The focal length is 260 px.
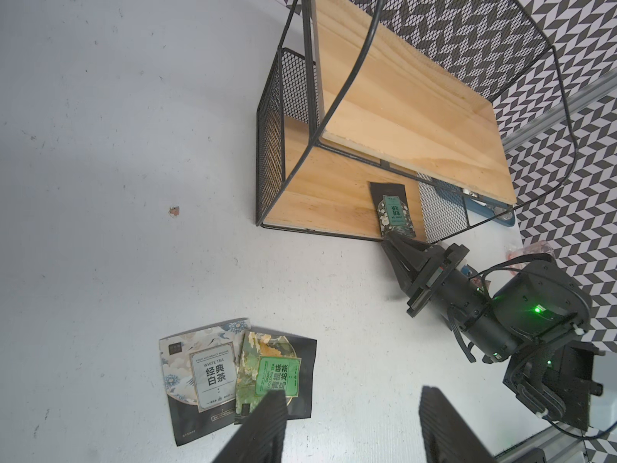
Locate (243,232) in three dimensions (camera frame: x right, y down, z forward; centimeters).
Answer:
(-7.4, 0.3, 31.8)

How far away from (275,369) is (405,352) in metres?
0.207

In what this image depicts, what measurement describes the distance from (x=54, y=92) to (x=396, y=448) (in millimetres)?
531

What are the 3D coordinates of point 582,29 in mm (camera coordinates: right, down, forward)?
(560, -389, 489)

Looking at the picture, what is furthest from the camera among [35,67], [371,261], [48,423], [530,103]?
[530,103]

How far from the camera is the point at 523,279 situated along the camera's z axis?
9.62 inches

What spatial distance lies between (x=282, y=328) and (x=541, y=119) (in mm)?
888

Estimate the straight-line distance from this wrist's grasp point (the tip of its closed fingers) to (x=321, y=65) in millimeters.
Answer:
220

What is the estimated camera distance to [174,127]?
0.318 metres

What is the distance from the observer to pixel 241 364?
27.5 cm

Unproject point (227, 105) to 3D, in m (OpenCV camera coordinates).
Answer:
(-0.102, -0.152, 0.358)

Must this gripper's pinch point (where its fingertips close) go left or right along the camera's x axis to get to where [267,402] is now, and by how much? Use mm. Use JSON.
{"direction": "left", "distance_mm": 23}

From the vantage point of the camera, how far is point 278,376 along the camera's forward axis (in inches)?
11.27

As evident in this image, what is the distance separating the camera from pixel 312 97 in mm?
220

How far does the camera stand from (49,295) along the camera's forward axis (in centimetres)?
23.1

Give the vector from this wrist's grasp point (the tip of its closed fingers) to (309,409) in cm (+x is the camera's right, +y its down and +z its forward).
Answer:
(-0.8, 13.7, 19.8)

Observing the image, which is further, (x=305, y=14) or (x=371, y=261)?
(x=371, y=261)

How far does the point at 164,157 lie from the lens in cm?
30.3

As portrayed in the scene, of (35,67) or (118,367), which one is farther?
(35,67)

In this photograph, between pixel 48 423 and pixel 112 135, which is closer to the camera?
pixel 48 423

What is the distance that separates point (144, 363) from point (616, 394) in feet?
1.457

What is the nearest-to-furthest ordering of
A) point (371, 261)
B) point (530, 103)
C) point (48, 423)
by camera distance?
point (48, 423) < point (371, 261) < point (530, 103)

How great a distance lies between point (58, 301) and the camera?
232 mm

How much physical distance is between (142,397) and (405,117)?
0.341m

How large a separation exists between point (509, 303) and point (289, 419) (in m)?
0.267

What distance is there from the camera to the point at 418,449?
1.109 ft

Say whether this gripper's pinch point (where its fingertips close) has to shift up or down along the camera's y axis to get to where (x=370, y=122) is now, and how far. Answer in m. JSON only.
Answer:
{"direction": "up", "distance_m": 0.143}
